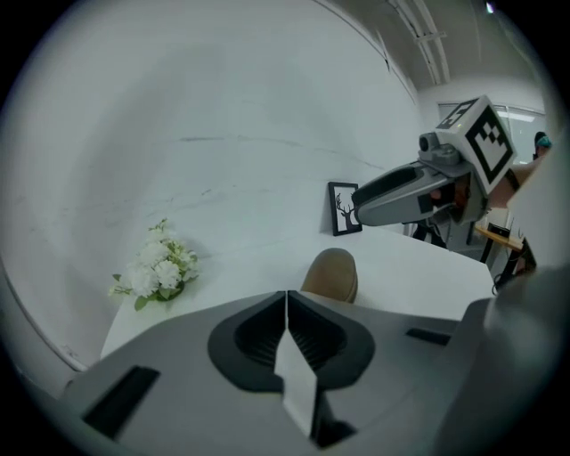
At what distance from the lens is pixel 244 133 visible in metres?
0.302

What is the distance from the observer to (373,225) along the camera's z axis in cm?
11.5

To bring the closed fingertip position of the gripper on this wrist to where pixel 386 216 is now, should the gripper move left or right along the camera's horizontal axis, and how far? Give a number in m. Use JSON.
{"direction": "right", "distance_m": 0.082}

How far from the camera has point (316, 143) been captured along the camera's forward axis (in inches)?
16.55

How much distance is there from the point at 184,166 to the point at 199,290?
0.903ft

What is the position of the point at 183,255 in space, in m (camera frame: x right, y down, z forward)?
(-0.173, 0.046, 0.192)

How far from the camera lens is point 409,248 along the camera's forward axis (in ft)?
1.190

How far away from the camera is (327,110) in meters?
0.404

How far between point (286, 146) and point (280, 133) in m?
0.044

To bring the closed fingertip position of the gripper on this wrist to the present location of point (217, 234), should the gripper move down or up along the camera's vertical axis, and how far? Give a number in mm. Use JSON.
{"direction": "up", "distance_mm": 35}

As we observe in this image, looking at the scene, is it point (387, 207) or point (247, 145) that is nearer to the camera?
point (387, 207)

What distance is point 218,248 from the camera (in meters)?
0.346

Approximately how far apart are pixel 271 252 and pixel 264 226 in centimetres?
8.2

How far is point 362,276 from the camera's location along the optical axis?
0.262 m

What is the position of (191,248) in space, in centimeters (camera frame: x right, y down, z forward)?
(-24.7, 5.2, 30.7)

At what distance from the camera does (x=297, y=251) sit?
0.384 m

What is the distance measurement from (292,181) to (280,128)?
0.542 feet

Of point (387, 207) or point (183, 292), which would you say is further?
point (183, 292)

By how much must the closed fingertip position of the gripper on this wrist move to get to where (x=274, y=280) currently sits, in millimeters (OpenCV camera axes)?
(-32, 54, 151)

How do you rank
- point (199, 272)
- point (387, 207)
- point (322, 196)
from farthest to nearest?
point (322, 196) > point (199, 272) > point (387, 207)

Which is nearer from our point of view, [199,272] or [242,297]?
[242,297]

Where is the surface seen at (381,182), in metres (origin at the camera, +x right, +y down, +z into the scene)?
(0.138, -0.067, 0.166)

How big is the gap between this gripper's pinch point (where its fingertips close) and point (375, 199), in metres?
0.112

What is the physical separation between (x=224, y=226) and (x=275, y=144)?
0.274m

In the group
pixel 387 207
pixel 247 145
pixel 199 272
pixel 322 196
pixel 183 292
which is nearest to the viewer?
pixel 387 207

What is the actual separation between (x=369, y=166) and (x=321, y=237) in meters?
0.498

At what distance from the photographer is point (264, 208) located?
15.29 inches
